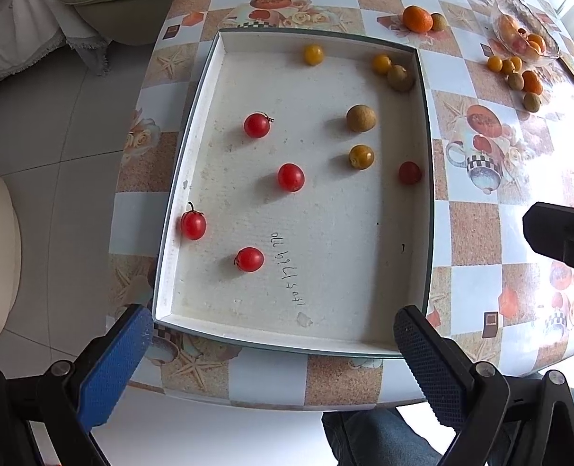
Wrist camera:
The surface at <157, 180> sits 26 cm from the camera.
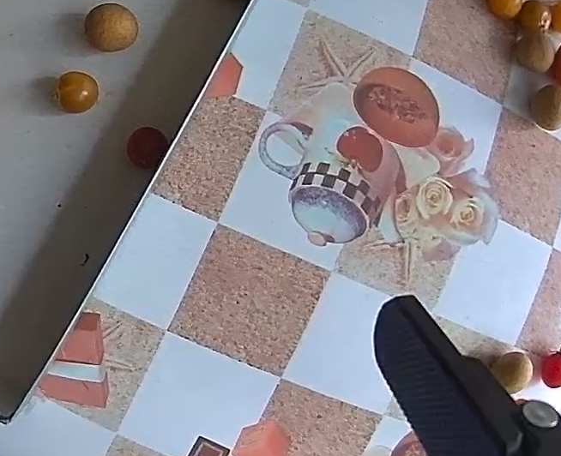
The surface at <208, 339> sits 27 cm from the camera.
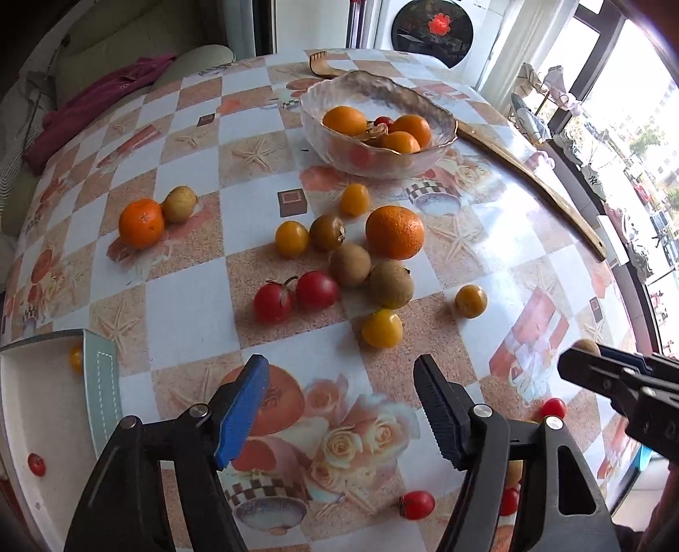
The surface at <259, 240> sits 17 cm from the camera.
